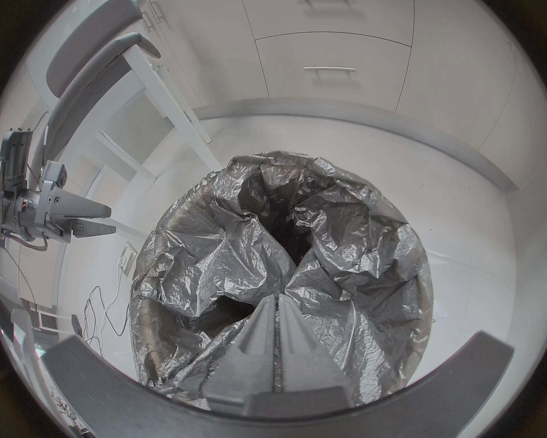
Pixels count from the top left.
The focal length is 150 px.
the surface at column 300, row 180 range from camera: 11.8cm
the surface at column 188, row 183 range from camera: 51.8cm
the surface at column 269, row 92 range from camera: 45.7cm
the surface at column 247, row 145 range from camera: 53.2cm
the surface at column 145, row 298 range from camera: 8.9cm
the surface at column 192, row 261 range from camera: 12.5cm
